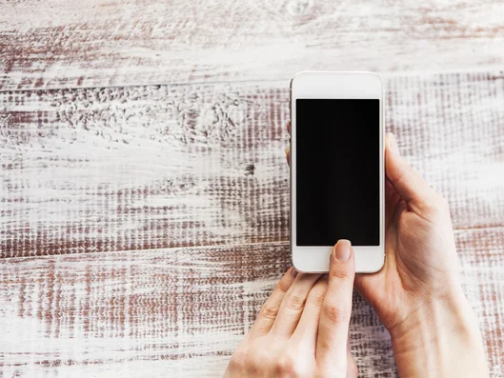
Measured point to point, the spot at (252, 297) and the white smartphone at (337, 168) are 10.6 centimetres apart.
Looking through the camera, the white smartphone is about 42.2 centimetres away.
In this image, the depth of the spot at (252, 297) is roughly 45.0 centimetres.
